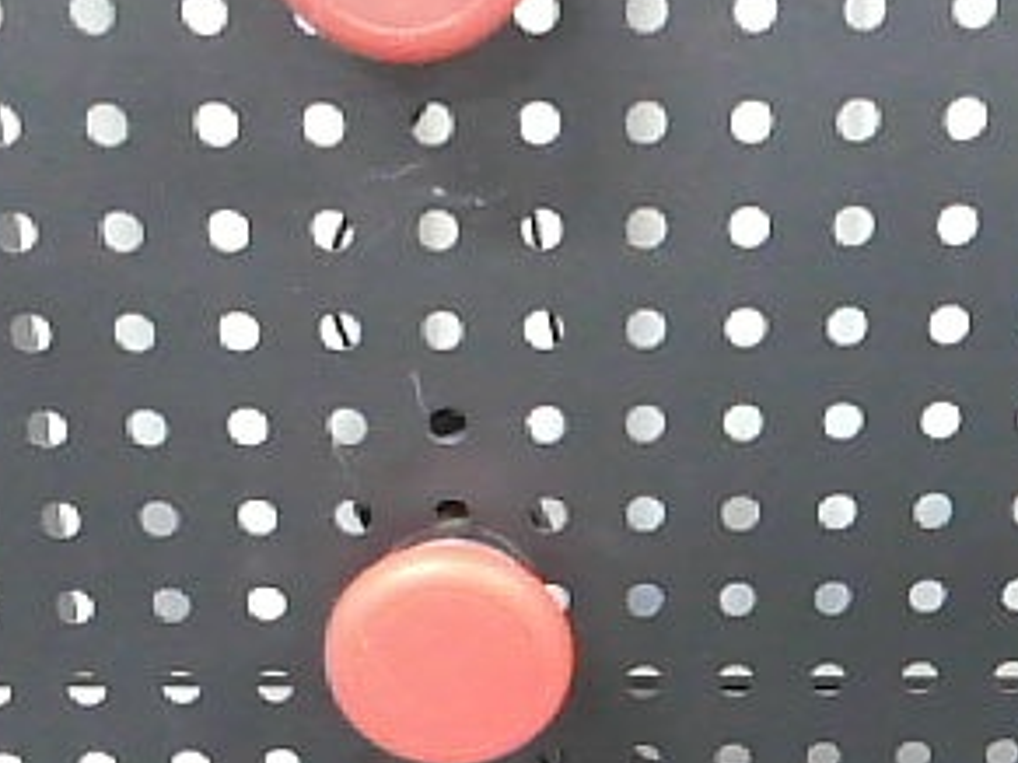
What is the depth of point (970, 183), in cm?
26.0
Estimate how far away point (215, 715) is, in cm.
29.6
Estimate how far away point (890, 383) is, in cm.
27.2
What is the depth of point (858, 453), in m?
0.278
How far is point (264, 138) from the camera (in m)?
0.254
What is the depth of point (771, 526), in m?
0.283
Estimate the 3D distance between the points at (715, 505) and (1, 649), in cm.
12.3
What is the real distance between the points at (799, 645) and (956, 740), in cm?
3.4
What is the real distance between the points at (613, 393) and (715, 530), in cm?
2.9
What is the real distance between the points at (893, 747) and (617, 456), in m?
0.072
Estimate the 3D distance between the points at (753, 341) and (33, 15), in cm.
11.6
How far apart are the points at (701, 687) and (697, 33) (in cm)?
10.7
